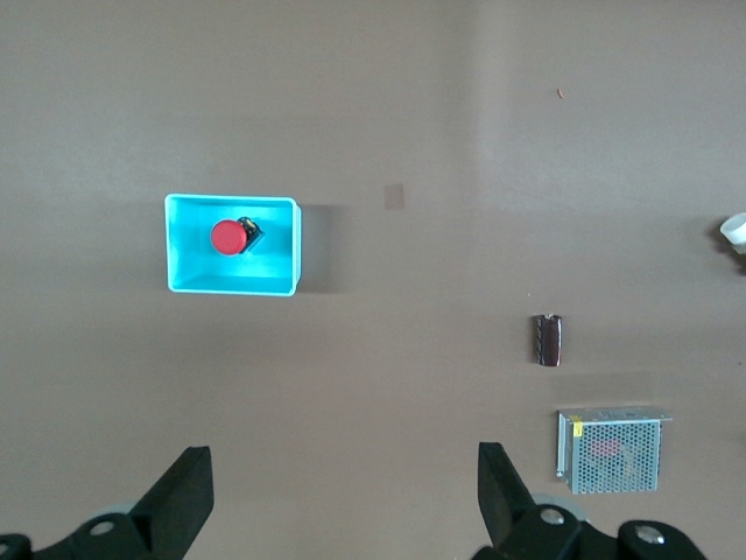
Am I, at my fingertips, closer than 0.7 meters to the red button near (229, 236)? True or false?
true
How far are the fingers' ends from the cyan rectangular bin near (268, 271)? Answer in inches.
roughly 17.2 inches
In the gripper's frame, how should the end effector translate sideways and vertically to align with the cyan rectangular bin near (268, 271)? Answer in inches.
left 5.0 inches, up 1.7 inches
